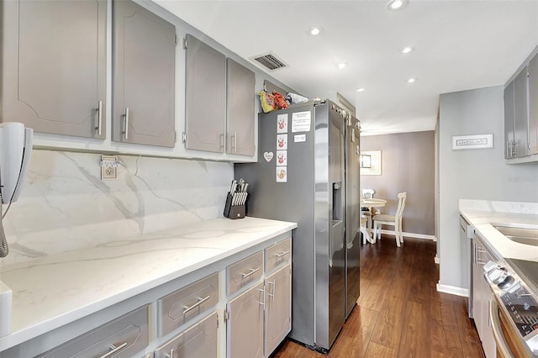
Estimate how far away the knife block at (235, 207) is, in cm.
215.0
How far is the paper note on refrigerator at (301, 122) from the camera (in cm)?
194.5
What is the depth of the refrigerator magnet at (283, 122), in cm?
204.1
